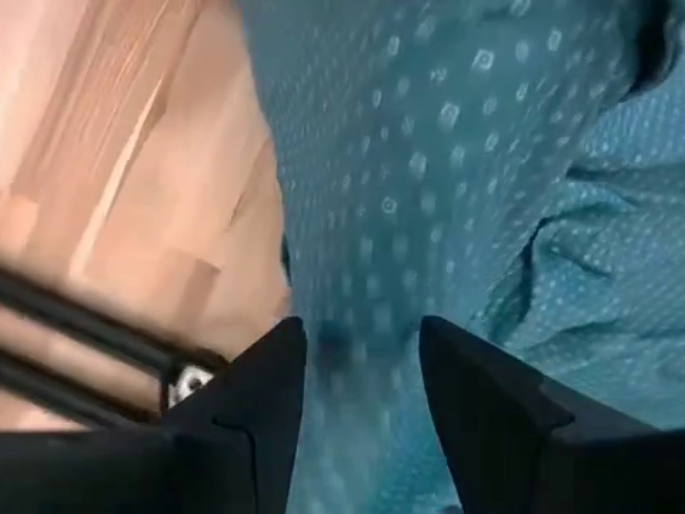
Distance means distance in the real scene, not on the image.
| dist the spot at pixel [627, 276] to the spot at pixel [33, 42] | 16.7 in |
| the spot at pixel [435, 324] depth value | 4.0 in |
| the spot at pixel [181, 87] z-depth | 12.1 in |
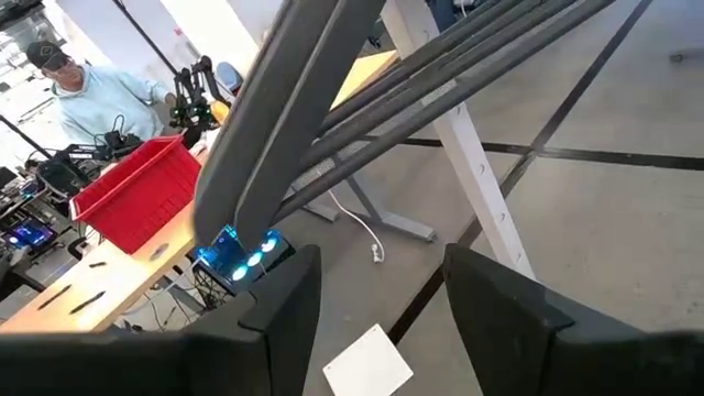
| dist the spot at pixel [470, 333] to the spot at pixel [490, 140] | 88.7 in |
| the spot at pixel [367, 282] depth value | 71.2 in |
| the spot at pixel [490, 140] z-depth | 85.0 in |
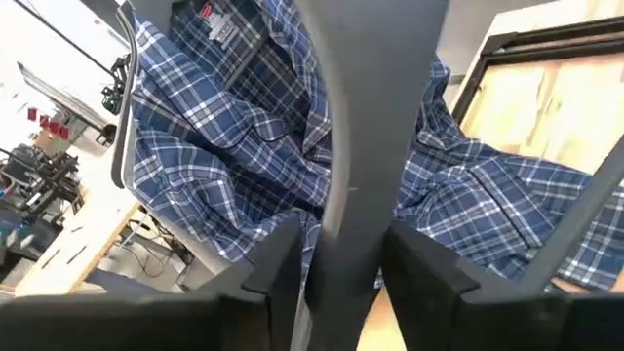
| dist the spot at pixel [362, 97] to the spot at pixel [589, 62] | 27.6 in |
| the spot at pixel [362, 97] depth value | 2.8 in |
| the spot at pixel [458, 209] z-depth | 20.5 in |
